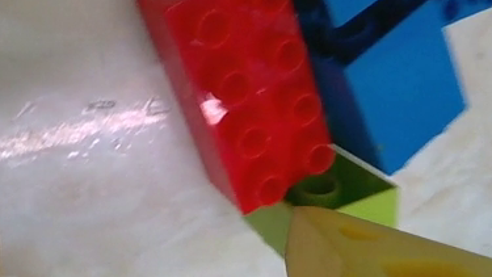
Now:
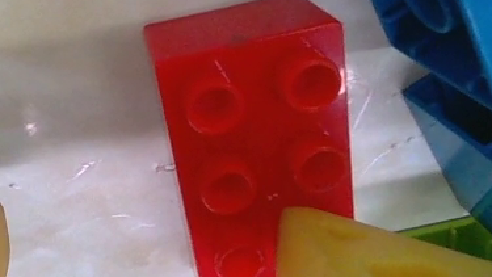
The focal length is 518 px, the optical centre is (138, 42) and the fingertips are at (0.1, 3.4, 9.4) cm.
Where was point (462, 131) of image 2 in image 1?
[315, 54]
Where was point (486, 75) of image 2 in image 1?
out of view
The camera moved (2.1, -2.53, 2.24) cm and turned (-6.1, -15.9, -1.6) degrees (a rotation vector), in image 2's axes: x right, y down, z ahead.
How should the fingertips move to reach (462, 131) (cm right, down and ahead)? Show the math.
Match in image 1: (315, 54)
Lens distortion: small
Corrected for the turn = (315, 54) rotated by (6.1, 15.9, 1.6) degrees = (499, 4)
Shift in y = 4 - 131 = -127 px
Pixels from centre = 4 - 42 = -38 px
Depth = (focal length * move down - pixels from centre * move ahead) / shift = (518 * (-2.53) - (-38) * 2.24) / (-127) = (-1310.54 - (-85.12)) / (-127) = -1225.42 / (-127) = 9.6 cm
Right of the camera = (x - centre x) * depth / focal length = (462 - 138) * 9.6 / 518 = 6.0 cm
Down from the camera = (y - centre y) * depth / focal length = (131 - 42) * 9.6 / 518 = 1.6 cm
Offset = (right, down, depth) - fingertips = (6.0, 1.6, 9.6) - (0.1, 3.4, 9.4) = (5.9, -1.8, 0.2) cm
Between the fingers? no
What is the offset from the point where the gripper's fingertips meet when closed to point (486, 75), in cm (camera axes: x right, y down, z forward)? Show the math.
Match in image 1: out of view, so can't triangulate
Estimated depth: about 7.6 cm
Right of the camera = (x - centre x) * depth / focal length = (486 - 138) * 7.6 / 518 = 5.1 cm
Down from the camera = (y - centre y) * depth / focal length = (75 - 42) * 7.6 / 518 = 0.5 cm
Offset = (right, down, depth) - fingertips = (5.1, 0.5, 7.6) - (0.1, 3.4, 9.4) = (5.0, -2.9, -1.8) cm
Between the fingers? no
